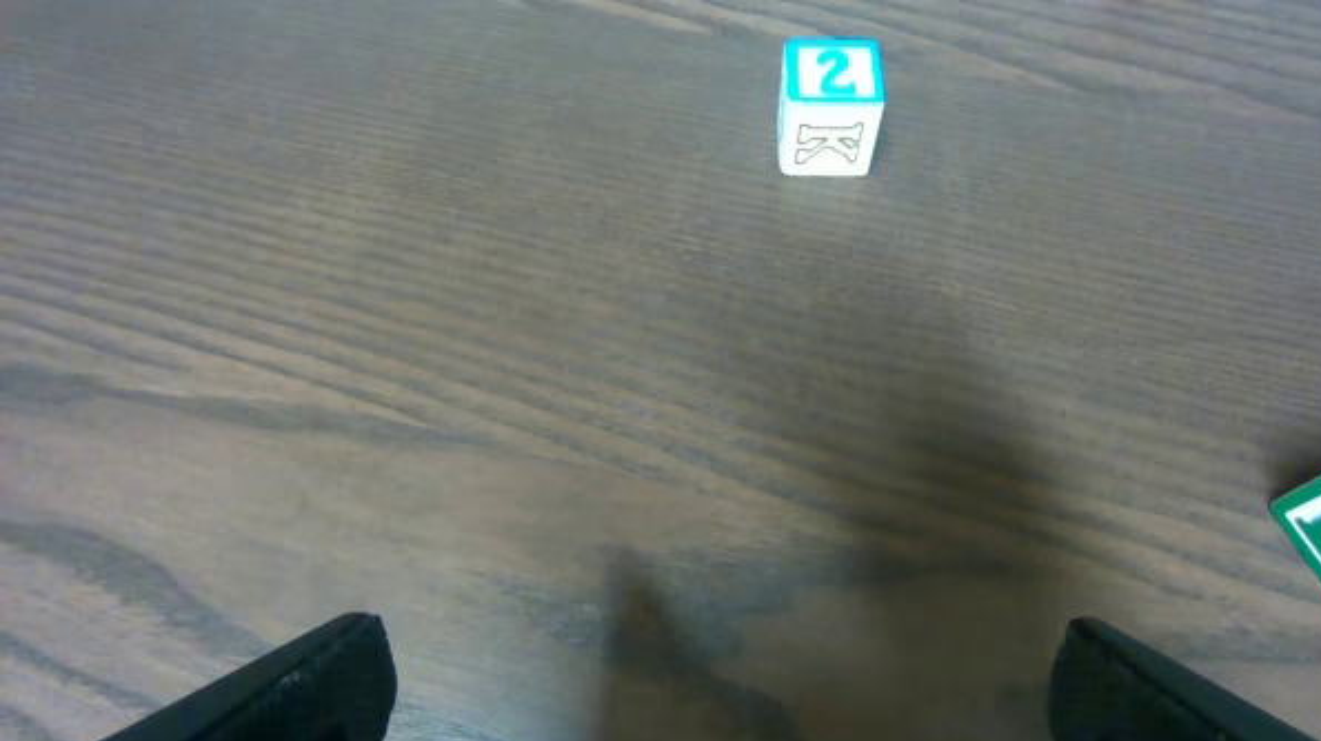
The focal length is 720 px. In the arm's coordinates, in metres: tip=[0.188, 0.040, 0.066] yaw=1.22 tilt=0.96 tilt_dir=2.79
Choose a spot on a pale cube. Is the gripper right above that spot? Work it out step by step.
Pale cube: at (831, 69)
Where the gripper would land: (712, 712)
Offset right in the image ≈ 0.034 m
Offset up in the image ≈ 0.177 m
Image right, in the arm's axes = (cos(yaw), sin(yaw)) = (cos(1.22), sin(1.22)) = (0.344, 0.939)
Image up, in the arm's axes = (-sin(yaw), cos(yaw)) = (-0.939, 0.344)
Move = offset right · image right + offset up · image up = 0.034 · (0.344, 0.939) + 0.177 · (-0.939, 0.344) = (-0.155, 0.093) m
Goal = tip + move = (0.188, 0.040) + (-0.155, 0.093) = (0.033, 0.133) m
Distance to move = √((-0.155)² + 0.093²) = 0.181 m
Lined up (within 0.02 m)? 0.181 ≥ 0.02, so no
